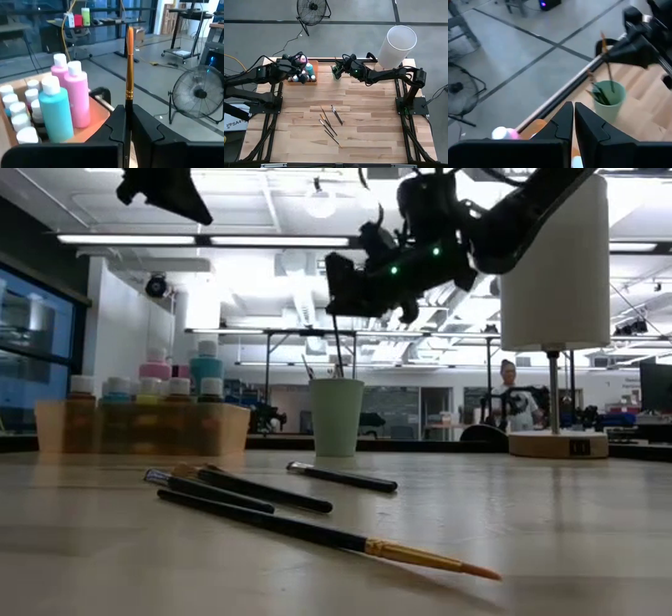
Input: The point at (x=529, y=62) or the cup seen at (x=610, y=95), farther from camera? Return JSON.
Output: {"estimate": "point at (x=529, y=62)"}
Input: The point at (x=467, y=99) or the point at (x=558, y=120), farther from camera? Return JSON.
Output: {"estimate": "point at (x=467, y=99)"}
Input: The point at (x=614, y=64) or the point at (x=565, y=33), farther from camera? Return JSON.
Output: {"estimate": "point at (x=565, y=33)"}
